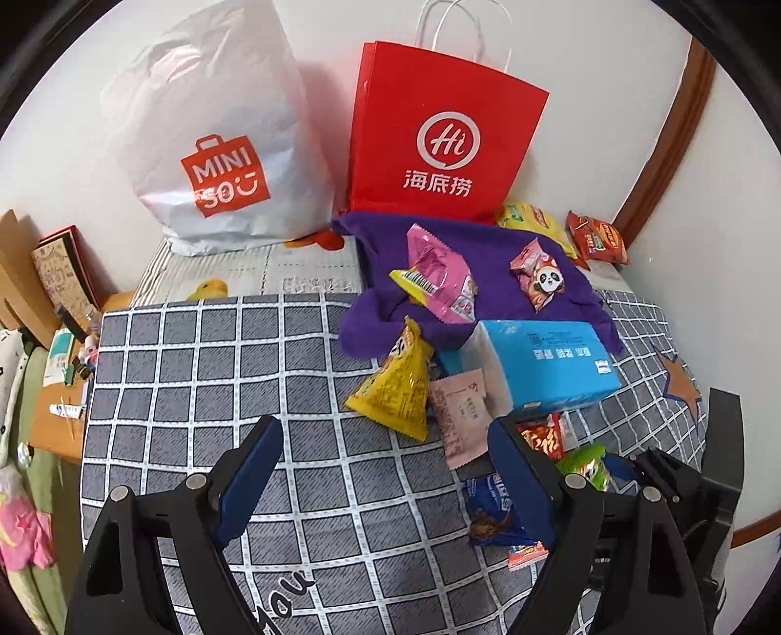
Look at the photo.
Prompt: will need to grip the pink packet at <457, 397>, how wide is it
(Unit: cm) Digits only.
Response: 4.1

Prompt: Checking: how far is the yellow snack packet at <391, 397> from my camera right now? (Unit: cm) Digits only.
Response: 22.6

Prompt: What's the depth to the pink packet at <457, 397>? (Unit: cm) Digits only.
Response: 24.5

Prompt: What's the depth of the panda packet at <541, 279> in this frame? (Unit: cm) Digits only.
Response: 35.2

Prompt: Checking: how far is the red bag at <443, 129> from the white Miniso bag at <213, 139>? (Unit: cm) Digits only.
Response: 26.7

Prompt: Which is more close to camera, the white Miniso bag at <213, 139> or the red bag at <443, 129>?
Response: white Miniso bag

